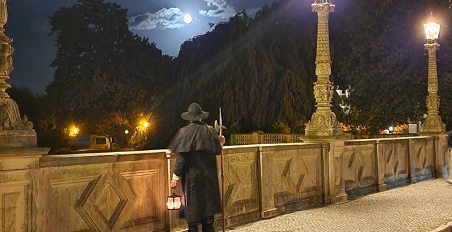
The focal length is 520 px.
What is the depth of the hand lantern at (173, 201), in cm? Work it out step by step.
Endpoints: (174, 193), (174, 209)
Real span ≈ 20.9 cm
Span in the image = 209 − 193 = 16 px
Distance = focal length × real span ÷ span in the image = 520 × 20.9 ÷ 16 = 679.2 cm
